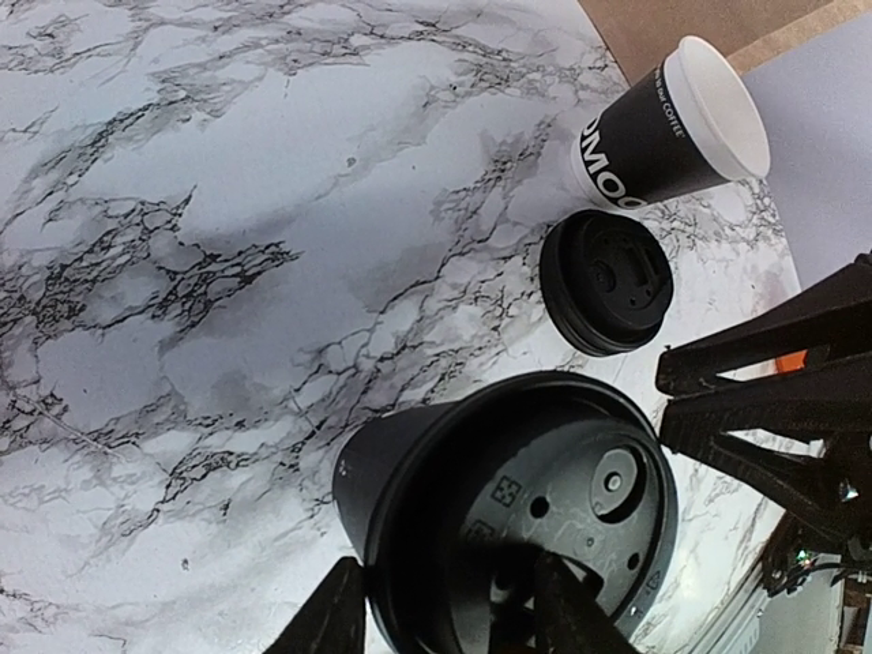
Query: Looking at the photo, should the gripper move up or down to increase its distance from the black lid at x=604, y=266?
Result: Down
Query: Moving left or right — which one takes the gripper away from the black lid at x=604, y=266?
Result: Left
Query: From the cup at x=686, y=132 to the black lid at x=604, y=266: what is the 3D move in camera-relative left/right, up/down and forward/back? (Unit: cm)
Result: 3 cm left, 7 cm down and 5 cm forward
